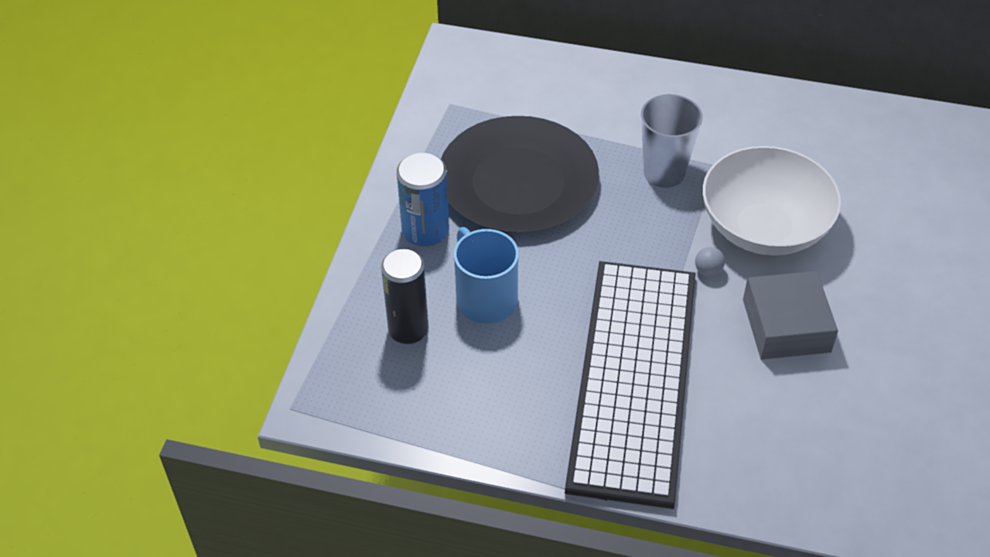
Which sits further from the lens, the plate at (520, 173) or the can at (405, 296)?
In this photo, of the can at (405, 296) and the plate at (520, 173), the more distant one is the plate.
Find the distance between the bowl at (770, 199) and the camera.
The bowl at (770, 199) sits 188 cm from the camera.
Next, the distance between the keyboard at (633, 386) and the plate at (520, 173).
The actual distance between the keyboard at (633, 386) and the plate at (520, 173) is close to 40 cm.
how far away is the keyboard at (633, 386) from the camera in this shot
The keyboard at (633, 386) appears at a camera distance of 167 cm.
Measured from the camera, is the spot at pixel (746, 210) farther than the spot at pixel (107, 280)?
nope
